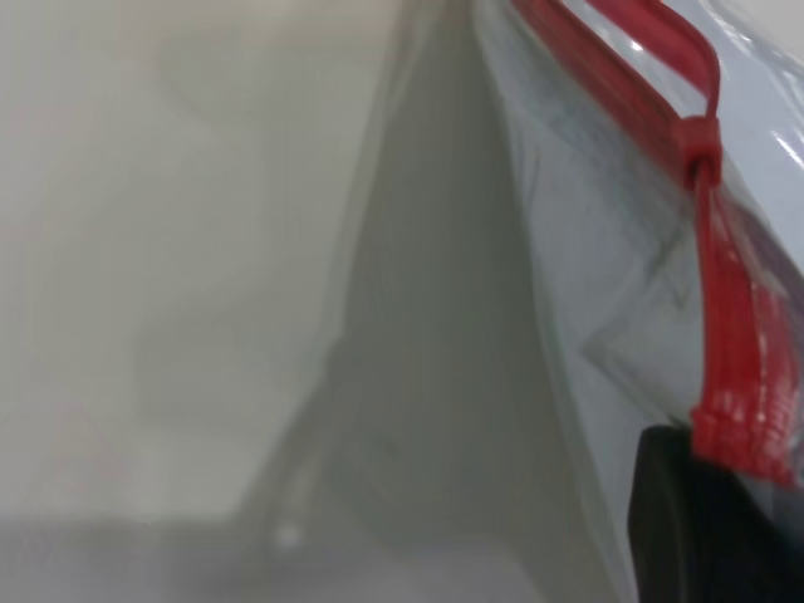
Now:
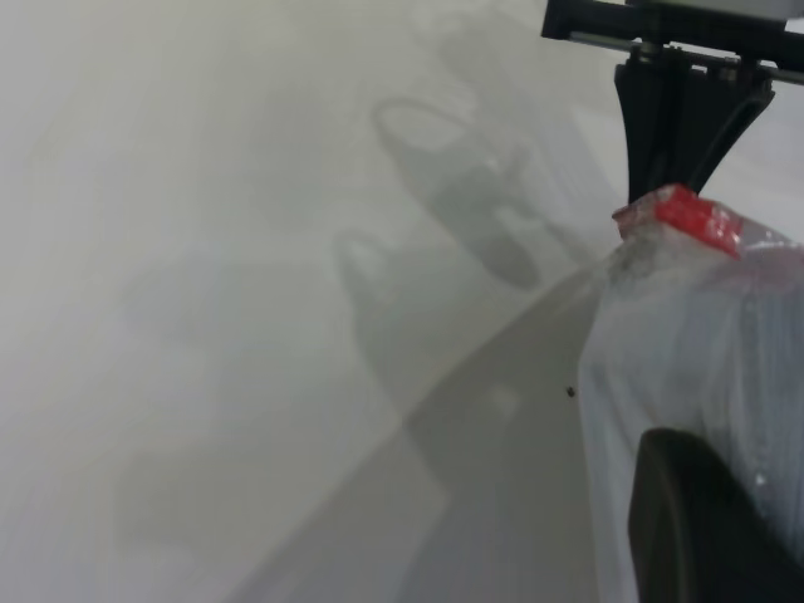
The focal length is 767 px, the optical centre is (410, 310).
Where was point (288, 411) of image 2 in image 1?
[320, 190]
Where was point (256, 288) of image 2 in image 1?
[292, 35]
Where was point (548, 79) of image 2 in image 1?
out of view
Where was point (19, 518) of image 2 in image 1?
out of view
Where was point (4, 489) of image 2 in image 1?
out of view
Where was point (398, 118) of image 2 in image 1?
out of view
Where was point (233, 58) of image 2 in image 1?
out of view
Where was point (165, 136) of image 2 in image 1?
out of view
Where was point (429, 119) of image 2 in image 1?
out of view
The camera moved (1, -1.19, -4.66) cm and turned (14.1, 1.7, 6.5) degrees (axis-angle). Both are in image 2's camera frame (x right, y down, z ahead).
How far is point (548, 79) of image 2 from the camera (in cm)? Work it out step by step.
Match in image 1: out of view, so can't triangulate
Depth by eye: about 48.3 cm
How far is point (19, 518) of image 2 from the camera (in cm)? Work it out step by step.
Match in image 1: out of view, so can't triangulate
Depth by eye: about 24.2 cm
